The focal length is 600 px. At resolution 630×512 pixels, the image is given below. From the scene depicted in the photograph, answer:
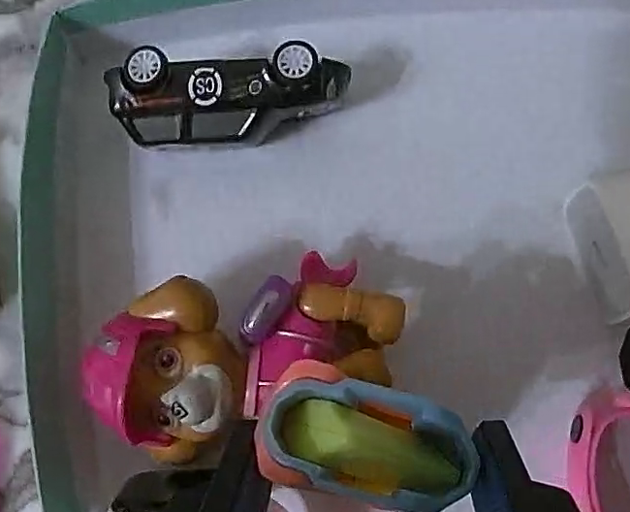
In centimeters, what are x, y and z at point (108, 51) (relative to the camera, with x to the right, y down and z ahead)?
(-7.5, -7.3, 19.7)

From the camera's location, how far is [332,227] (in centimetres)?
18.3

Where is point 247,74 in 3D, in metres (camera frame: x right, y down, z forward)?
(-0.020, -0.052, 0.164)

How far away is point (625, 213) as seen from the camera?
15.6 centimetres

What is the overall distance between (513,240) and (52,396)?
14.6 centimetres

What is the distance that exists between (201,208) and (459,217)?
0.267 ft

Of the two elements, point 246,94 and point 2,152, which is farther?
point 2,152

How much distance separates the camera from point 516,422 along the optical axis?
0.17 meters

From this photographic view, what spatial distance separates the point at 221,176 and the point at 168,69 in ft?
0.13

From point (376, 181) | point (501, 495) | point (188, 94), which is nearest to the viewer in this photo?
point (501, 495)

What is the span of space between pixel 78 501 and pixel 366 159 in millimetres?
135

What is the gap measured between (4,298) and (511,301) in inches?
6.47

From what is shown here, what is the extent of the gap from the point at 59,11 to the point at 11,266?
86 mm

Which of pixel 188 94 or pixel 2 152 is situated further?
pixel 2 152

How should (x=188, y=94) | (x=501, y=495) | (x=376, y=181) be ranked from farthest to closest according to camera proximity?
1. (x=376, y=181)
2. (x=188, y=94)
3. (x=501, y=495)

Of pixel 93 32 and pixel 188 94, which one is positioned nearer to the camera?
pixel 188 94

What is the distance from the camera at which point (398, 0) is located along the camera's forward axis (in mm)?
201

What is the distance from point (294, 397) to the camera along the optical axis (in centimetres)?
10.1

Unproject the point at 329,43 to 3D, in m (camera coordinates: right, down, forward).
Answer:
(0.004, -0.076, 0.203)

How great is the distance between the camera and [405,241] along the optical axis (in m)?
0.18

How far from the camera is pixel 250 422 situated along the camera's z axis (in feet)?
0.37

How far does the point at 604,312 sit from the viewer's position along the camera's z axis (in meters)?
0.17

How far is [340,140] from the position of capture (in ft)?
0.63
